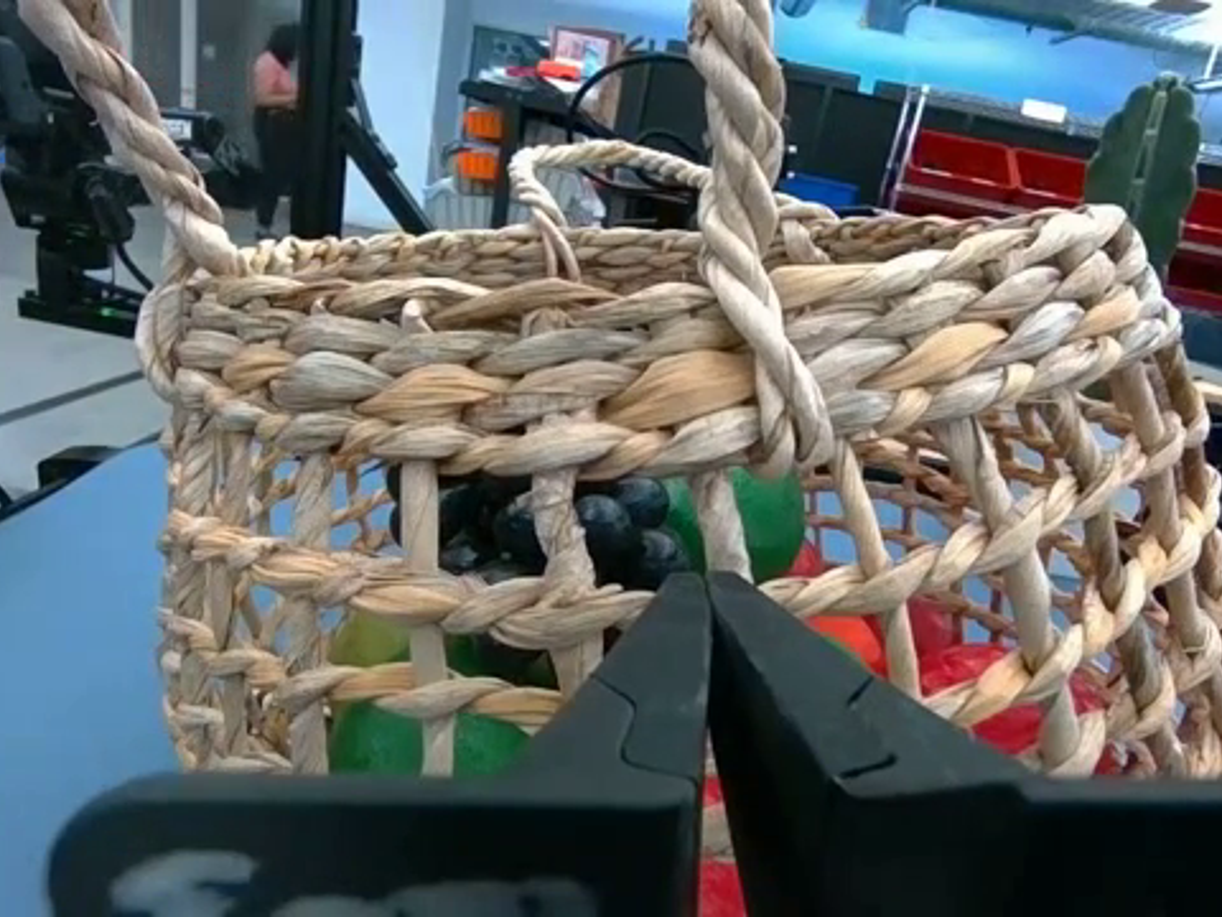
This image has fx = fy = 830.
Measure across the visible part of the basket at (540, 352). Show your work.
Real size ≈ 21.5 cm
Edge pixels: (152, 386), (1191, 389)
Size in the image = √((1191 - 152)² + (389 - 386)²) = 1039 px
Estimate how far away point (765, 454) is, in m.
0.12
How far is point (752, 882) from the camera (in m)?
0.08
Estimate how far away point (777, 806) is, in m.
0.07
